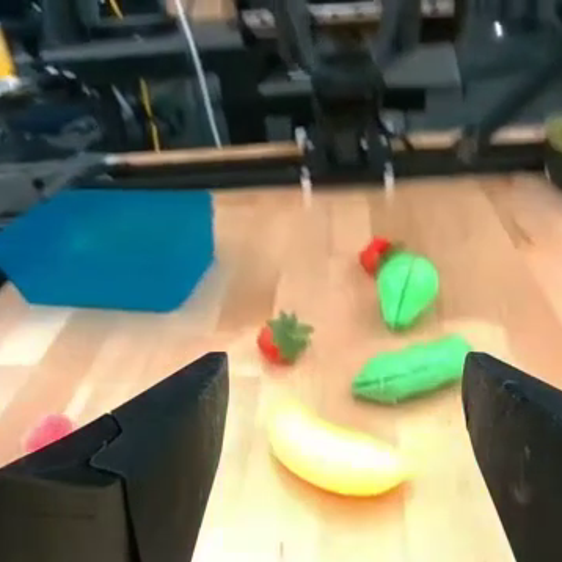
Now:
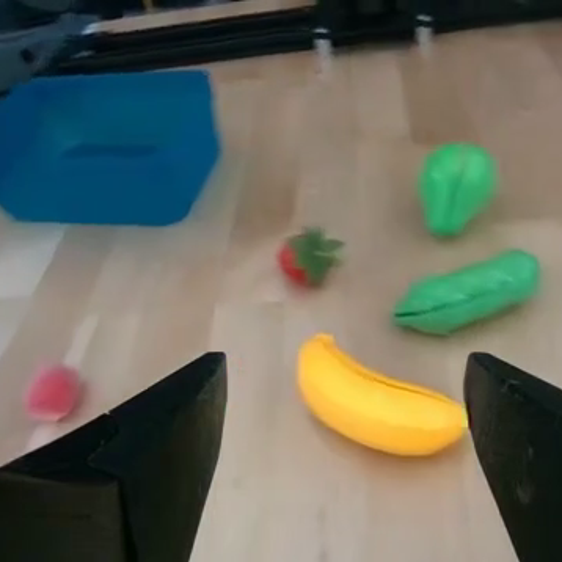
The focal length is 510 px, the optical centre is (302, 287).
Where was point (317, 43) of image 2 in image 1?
[302, 181]
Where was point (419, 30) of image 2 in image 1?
[386, 175]
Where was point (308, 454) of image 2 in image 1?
[272, 496]
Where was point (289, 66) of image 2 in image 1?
[277, 198]
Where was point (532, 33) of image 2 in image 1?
[476, 184]
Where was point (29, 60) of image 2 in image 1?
[40, 187]
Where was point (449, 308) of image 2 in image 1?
[397, 379]
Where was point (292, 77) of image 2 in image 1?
[279, 206]
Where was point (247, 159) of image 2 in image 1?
[236, 265]
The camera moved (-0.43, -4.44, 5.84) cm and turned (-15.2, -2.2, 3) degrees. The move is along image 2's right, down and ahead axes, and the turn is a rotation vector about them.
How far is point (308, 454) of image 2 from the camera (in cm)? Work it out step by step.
Match in image 1: (272, 496)
Lens distortion: small
With the camera's turn undone = (272, 496) rotated by (15.2, 2.2, -3) degrees = (300, 351)
Disparity in y = 351 - 454 = -103 px
Pixels from centre = 351 - 287 = 64 px
Depth = (focal length * move down - pixels from centre * move ahead) / disparity = (510 * (-4.44) - 64 * 5.84) / (-103) = (-2264.4 - 373.76) / (-103) = -2638.16 / (-103) = 25.6 cm
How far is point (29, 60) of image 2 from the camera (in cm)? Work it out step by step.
Match in image 1: (40, 187)
Lens distortion: small
With the camera's turn undone = (40, 187) rotated by (15.2, 2.2, -3) degrees = (34, 54)
Disparity in y = 54 - 60 = -6 px, too small to triangulate
Depth by eye ≈ 280.1 cm
